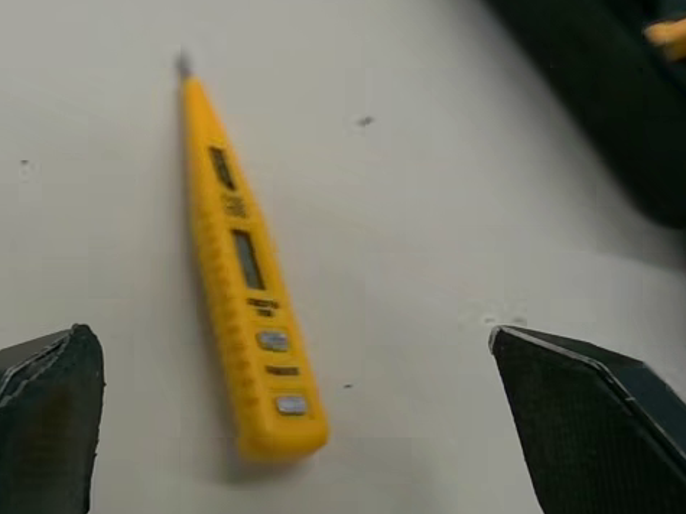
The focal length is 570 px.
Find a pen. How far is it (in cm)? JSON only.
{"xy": [246, 272], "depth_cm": 11.9}
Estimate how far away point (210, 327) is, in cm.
12.0
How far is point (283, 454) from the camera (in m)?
0.10
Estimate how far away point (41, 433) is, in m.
0.07
